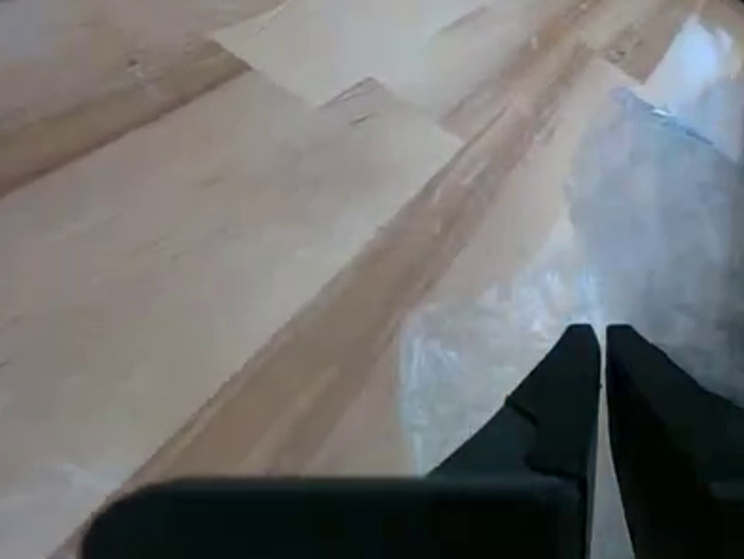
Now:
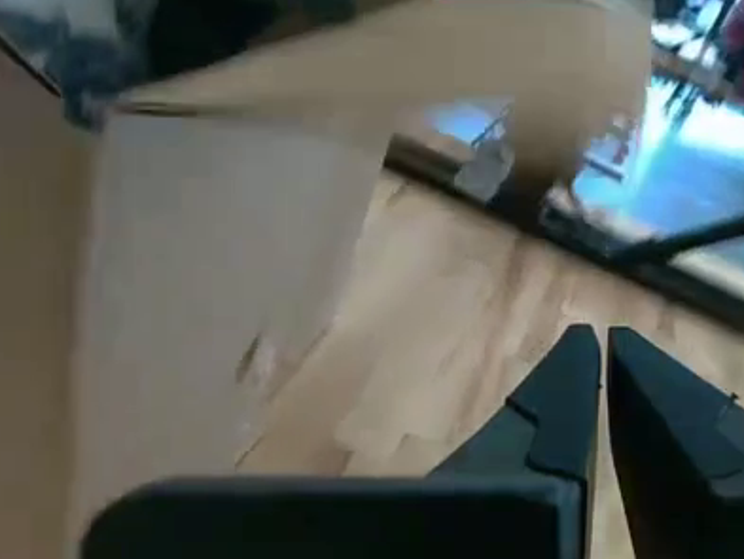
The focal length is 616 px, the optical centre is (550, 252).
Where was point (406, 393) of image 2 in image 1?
[385, 19]
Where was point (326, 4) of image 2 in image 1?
out of view
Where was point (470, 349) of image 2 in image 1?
[518, 9]
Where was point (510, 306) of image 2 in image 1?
out of view
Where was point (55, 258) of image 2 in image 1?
out of view
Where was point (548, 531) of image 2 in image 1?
on the gripper
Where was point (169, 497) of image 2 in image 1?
on the gripper
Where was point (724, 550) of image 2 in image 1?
on the gripper
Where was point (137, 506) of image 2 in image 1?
on the gripper
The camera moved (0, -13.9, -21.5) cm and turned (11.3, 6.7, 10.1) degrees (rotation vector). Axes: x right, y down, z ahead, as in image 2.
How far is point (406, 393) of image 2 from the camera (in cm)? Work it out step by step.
Same point in image 1: (385, 19)
Lens distortion: small
With the camera's turn undone = (385, 19) rotated by (-11.3, -6.7, -10.1) degrees = (287, 181)
Disparity in y = 181 - 393 = -212 px
Pixels from centre = 181 - 252 = -71 px
Depth = (focal length * move down - pixels from centre * move ahead) / disparity = (616 * (-13.9) - (-71) * (-21.5)) / (-212) = (-8562.4 - 1526.5) / (-212) = -10088.9 / (-212) = 47.6 cm
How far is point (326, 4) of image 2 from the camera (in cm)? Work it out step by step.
Same point in image 1: out of view, so can't triangulate
Depth ≈ 23.3 cm
